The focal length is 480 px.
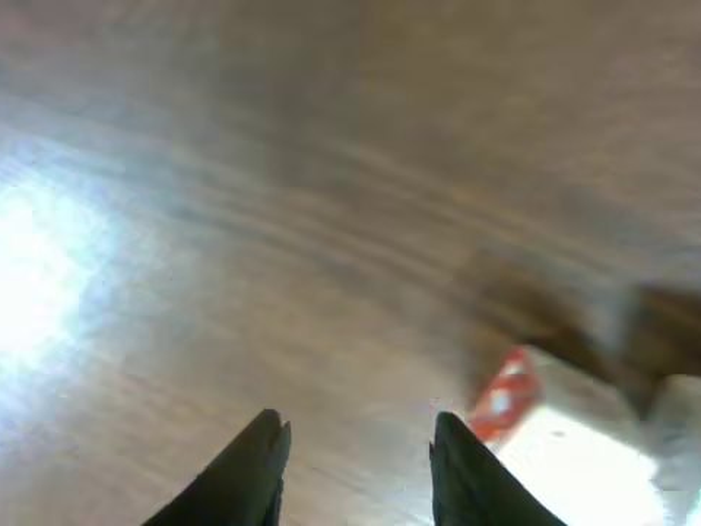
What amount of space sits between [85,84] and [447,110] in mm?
104

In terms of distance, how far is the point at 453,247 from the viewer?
0.13 m

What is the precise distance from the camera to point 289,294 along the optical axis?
14.3cm

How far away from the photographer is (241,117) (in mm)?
131

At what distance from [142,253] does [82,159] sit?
0.03 meters

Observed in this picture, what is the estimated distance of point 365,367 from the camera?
0.474 feet

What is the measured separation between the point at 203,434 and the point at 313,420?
0.134 feet

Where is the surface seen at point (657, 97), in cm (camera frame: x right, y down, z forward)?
(7.3, -3.9, 11.1)

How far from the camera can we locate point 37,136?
0.474 ft

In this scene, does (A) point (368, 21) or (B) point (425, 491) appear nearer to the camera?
(A) point (368, 21)

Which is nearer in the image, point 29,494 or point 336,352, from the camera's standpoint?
point 336,352

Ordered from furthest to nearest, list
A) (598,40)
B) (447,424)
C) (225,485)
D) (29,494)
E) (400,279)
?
(29,494) → (400,279) → (598,40) → (447,424) → (225,485)

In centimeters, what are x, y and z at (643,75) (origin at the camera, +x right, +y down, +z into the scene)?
(6.9, -4.4, 11.0)

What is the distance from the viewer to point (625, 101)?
0.11 m

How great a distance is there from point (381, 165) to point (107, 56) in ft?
0.28

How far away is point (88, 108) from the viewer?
13.9 cm

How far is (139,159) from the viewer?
0.459ft

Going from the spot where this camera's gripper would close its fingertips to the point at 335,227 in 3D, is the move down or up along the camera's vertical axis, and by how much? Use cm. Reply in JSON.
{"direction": "up", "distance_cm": 4.5}

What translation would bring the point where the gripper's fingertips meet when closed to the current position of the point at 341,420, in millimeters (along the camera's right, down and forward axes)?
(-4, 16, 56)

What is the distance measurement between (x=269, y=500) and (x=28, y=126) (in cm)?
13.3

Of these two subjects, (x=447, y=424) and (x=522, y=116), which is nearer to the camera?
(x=447, y=424)

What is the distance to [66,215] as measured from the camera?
0.15 metres

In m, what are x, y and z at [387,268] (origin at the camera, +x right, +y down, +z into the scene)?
(0.011, 0.001, 0.135)

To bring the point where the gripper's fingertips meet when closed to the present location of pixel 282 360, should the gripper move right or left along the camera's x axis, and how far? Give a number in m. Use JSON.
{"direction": "left", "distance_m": 0.022}

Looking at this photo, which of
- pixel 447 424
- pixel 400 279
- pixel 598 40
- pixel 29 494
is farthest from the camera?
pixel 29 494

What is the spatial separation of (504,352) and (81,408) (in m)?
0.15

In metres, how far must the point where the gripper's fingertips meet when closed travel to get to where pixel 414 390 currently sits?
0.05
